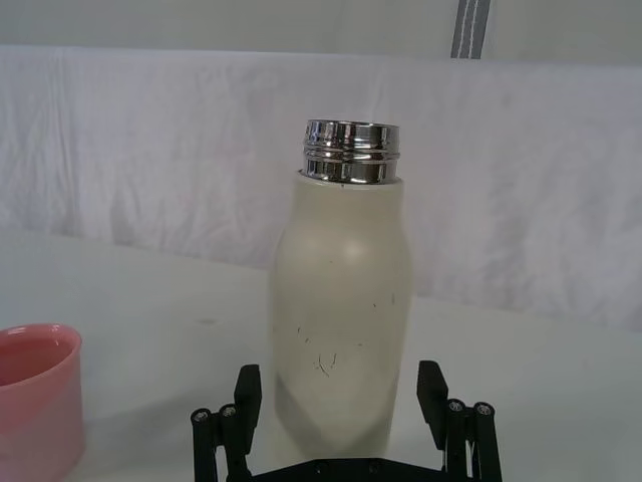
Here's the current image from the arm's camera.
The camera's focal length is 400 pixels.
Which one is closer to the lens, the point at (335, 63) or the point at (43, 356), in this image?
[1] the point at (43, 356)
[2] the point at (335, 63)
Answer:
[1] the point at (43, 356)
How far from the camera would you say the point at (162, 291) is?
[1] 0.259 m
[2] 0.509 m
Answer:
[2] 0.509 m
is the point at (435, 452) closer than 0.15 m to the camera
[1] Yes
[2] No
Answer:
[2] No
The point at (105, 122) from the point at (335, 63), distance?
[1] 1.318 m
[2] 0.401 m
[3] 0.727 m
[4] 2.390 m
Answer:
[2] 0.401 m
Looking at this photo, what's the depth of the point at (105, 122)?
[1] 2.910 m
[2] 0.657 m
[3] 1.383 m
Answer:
[2] 0.657 m
